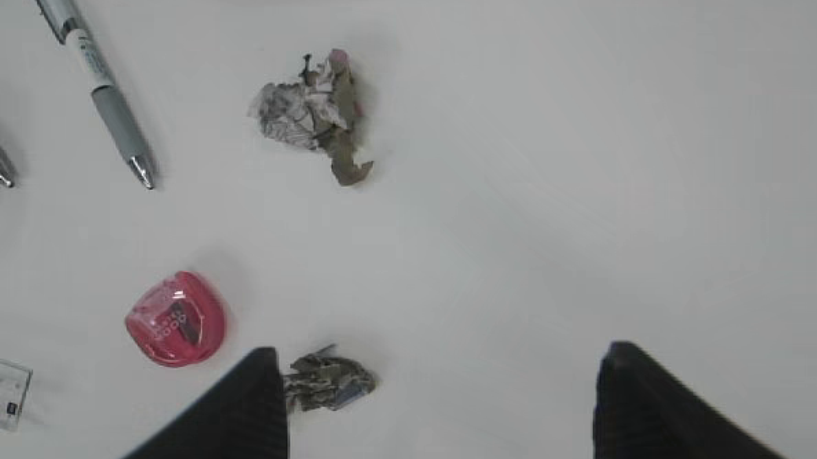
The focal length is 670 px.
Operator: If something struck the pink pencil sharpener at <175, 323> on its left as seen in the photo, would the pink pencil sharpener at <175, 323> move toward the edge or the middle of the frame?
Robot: The middle
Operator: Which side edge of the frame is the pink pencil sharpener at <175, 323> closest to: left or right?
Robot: Left
